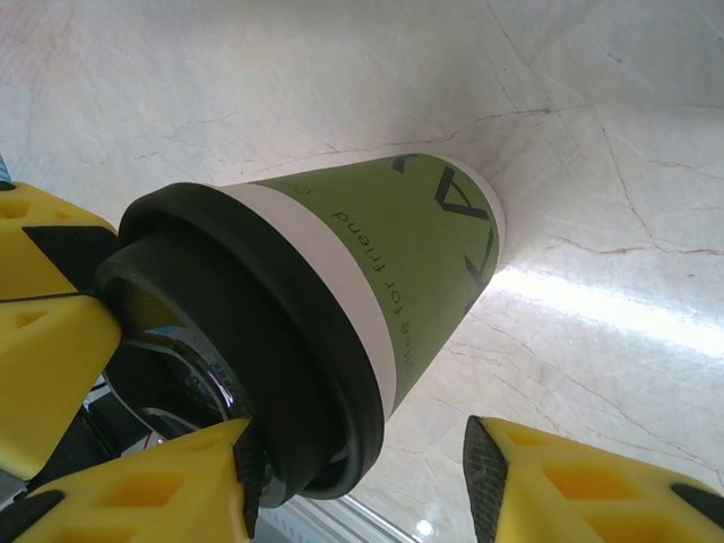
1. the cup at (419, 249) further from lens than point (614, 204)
no
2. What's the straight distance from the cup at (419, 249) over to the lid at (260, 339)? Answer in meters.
0.050
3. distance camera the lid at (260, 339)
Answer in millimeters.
84
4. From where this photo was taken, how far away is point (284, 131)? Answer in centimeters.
22.6
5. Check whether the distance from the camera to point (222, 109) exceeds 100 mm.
yes
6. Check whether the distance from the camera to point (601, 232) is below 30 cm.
yes
